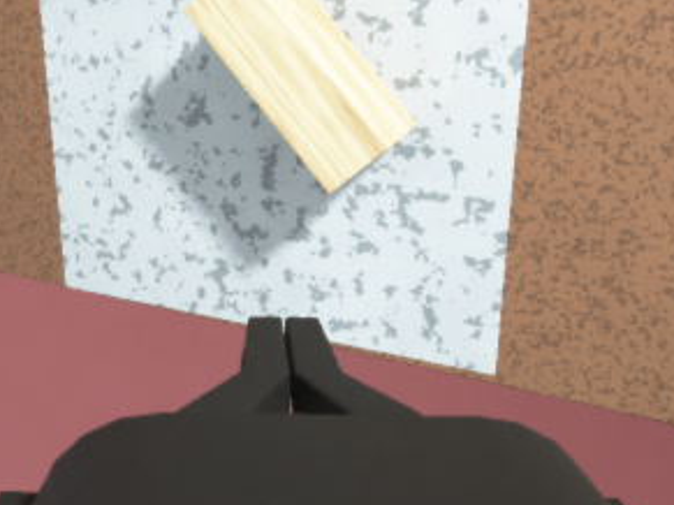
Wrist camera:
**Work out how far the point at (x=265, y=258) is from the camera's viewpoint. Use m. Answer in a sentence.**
Measured from the camera, the point at (x=265, y=258) is 0.501m away.

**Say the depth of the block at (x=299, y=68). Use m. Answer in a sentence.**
From the look of it, the block at (x=299, y=68) is 0.378m from the camera.

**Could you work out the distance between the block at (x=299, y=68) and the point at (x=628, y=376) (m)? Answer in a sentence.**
Taking depth into account, the block at (x=299, y=68) and the point at (x=628, y=376) are 0.257m apart.

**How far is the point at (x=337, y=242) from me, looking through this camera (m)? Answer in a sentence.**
Seen from the camera, the point at (x=337, y=242) lies at a depth of 0.479m.

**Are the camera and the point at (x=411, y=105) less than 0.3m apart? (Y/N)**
N

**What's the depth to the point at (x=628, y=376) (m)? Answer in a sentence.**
The distance between the lens and the point at (x=628, y=376) is 0.451m.

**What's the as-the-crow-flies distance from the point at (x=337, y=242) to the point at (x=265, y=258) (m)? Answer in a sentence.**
The distance from the point at (x=337, y=242) to the point at (x=265, y=258) is 0.055m.

